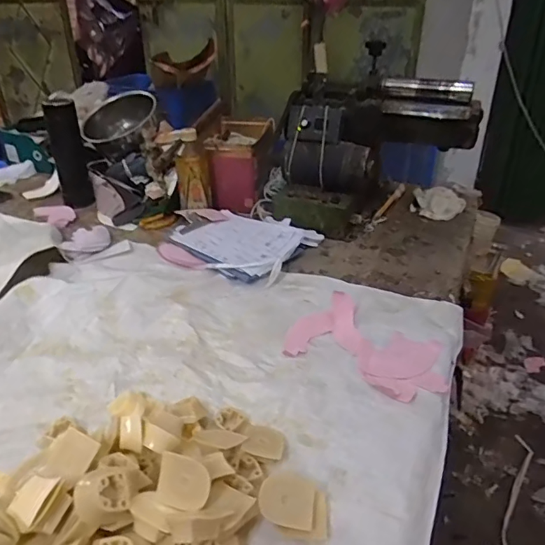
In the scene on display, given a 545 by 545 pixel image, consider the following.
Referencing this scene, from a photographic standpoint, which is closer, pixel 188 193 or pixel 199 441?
pixel 199 441

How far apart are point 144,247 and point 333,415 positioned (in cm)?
50.9

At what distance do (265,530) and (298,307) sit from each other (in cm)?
35.4

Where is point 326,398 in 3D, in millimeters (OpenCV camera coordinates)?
(65, 152, 587)

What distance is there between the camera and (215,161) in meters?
0.98

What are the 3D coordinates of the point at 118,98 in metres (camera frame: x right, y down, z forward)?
(-0.363, -0.410, 1.149)

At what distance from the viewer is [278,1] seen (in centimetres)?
225.5

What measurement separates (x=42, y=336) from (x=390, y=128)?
2.335 ft

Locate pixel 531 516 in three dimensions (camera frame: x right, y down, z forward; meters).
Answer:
(0.624, 0.587, 1.175)

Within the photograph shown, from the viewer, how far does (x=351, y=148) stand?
35.82 inches

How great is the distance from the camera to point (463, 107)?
91.4cm

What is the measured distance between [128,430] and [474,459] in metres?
1.13

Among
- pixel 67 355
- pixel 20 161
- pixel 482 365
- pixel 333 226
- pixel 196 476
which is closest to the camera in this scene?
pixel 196 476

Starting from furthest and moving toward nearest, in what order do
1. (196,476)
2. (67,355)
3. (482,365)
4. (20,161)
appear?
(482,365) > (20,161) > (67,355) > (196,476)

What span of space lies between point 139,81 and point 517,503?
2.50 meters

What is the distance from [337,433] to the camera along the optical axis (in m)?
0.54

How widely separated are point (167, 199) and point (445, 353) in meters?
0.68

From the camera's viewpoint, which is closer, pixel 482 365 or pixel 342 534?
pixel 342 534

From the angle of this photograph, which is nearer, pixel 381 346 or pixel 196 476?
pixel 196 476

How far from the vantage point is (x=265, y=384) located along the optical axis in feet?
1.99

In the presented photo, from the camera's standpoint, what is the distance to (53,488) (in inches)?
15.83

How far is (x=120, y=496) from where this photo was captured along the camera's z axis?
1.307 ft

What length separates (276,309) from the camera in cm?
74.2
